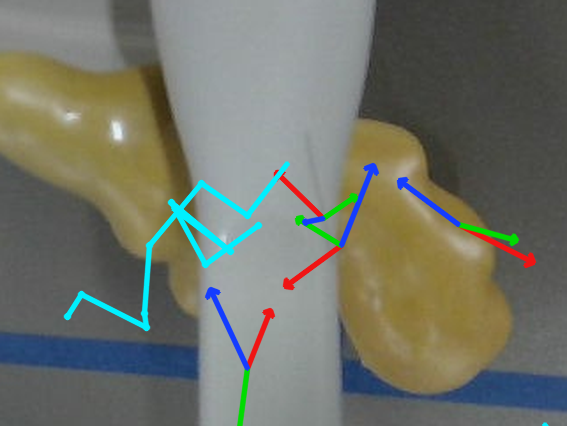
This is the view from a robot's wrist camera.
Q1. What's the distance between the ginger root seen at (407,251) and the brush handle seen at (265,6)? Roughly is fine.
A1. 9 cm

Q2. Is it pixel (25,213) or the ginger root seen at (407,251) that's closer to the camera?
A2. the ginger root seen at (407,251)

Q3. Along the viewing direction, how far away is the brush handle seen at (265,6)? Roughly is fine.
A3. 11 cm

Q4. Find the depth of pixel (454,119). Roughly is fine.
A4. 21 cm

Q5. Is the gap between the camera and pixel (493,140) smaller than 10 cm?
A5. no

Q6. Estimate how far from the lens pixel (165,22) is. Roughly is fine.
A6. 12 cm

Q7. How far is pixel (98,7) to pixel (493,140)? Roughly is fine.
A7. 10 cm

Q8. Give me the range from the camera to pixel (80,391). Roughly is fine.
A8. 24 cm

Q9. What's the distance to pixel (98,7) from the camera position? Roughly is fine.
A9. 20 cm

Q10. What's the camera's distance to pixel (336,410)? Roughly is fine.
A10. 12 cm

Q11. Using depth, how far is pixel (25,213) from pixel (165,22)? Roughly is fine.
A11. 12 cm

